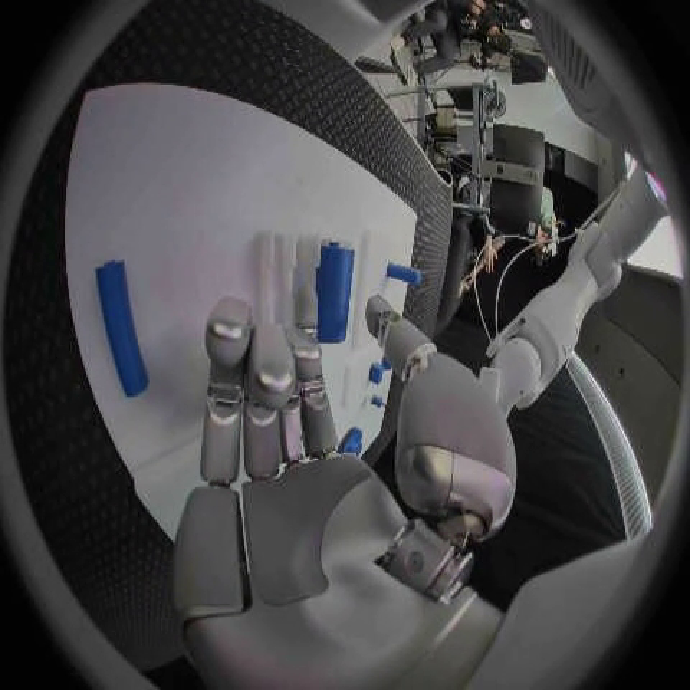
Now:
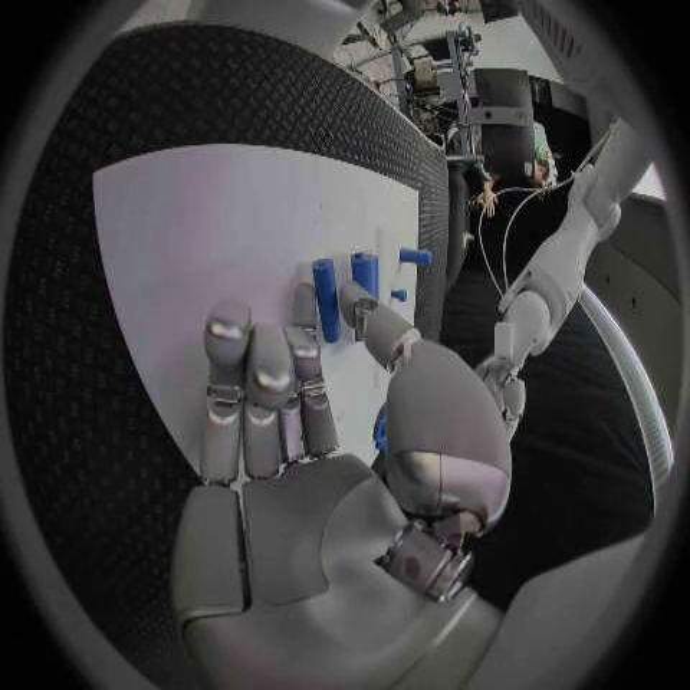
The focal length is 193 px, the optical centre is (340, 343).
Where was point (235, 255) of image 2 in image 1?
[201, 196]
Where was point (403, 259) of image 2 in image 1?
[390, 274]
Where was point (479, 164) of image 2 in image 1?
[484, 216]
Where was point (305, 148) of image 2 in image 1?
[299, 123]
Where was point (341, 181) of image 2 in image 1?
[332, 167]
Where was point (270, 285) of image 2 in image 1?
[232, 240]
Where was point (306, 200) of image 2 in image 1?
[289, 170]
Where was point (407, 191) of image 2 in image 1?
[405, 208]
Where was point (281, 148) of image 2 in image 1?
[273, 114]
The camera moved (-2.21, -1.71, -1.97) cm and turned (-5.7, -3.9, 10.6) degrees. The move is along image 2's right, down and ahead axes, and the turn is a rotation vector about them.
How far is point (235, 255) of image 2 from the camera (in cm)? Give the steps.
Match in image 1: (201, 196)
Lens distortion: too large to triangulate
Estimated depth ≈ 9.6 cm
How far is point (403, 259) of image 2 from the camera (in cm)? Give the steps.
Match in image 1: (390, 274)
Lens distortion: too large to triangulate
Estimated depth ≈ 24.1 cm
